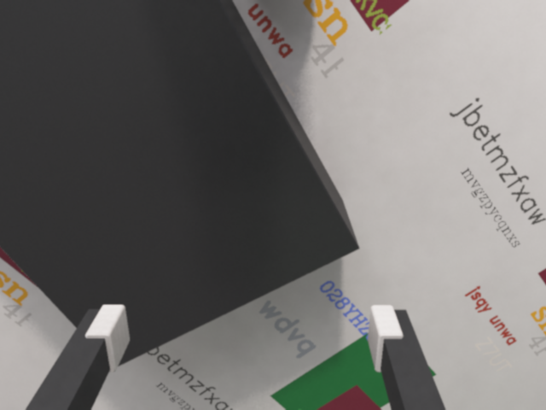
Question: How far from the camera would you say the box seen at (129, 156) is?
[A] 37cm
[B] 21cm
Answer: B

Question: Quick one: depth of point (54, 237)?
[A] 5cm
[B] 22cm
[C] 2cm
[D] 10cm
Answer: B

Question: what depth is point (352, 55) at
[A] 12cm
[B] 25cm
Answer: B

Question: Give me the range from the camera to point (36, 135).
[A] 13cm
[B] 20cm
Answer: B

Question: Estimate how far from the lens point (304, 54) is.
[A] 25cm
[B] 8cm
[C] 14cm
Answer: A

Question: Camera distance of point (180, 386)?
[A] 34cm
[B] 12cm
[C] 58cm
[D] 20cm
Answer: A

